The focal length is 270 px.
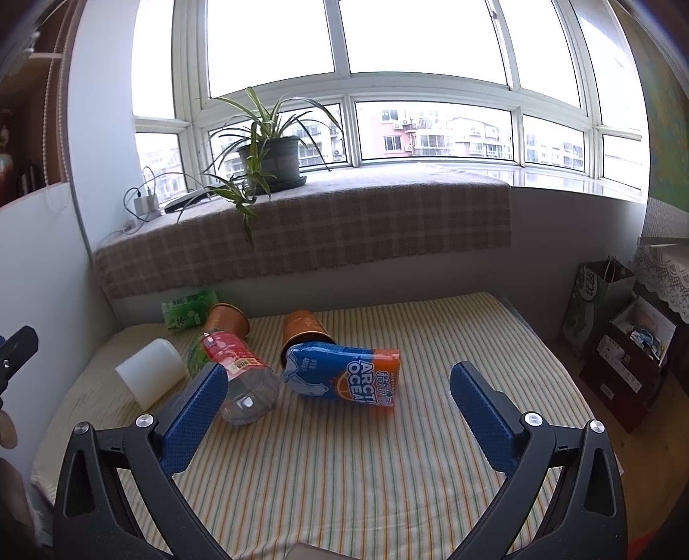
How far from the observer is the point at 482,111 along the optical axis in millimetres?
955

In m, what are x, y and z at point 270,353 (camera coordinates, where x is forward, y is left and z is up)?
(0.372, 0.101, -0.099)

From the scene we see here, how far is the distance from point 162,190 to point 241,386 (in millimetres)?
962

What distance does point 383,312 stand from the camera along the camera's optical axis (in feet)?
1.421

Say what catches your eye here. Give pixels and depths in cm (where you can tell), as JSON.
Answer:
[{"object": "green carton", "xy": [187, 310], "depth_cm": 42.4}, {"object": "green paper bag", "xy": [597, 302]}]

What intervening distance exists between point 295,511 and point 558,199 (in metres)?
0.689

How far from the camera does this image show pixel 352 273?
472 millimetres

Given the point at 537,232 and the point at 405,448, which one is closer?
the point at 405,448

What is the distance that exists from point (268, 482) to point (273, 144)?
0.567 meters

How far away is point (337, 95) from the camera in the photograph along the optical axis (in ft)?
2.977

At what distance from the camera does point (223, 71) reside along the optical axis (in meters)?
0.823

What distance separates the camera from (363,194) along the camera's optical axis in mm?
409

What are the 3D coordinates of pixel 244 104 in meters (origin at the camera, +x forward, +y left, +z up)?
(0.900, 0.413, 0.790)

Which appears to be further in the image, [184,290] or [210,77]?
[210,77]

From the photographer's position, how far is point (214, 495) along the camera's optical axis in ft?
0.583

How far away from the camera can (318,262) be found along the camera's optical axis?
45.9 centimetres

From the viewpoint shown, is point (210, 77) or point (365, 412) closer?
point (365, 412)

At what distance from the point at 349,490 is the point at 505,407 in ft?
0.623
